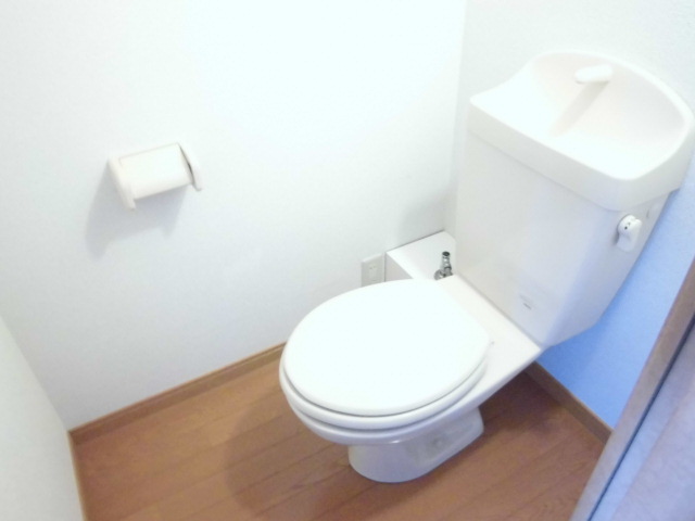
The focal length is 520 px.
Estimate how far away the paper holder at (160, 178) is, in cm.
105.2
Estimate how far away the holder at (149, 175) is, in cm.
105.2
